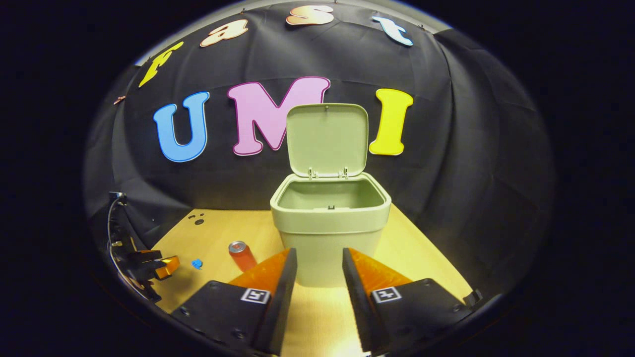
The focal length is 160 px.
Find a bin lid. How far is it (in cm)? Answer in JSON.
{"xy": [327, 125], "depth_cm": 34.7}
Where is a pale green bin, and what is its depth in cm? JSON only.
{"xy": [329, 202], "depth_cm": 43.9}
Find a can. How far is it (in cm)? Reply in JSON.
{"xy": [241, 254], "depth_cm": 33.7}
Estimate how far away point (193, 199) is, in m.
0.68
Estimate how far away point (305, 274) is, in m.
0.29
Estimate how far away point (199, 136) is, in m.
0.47
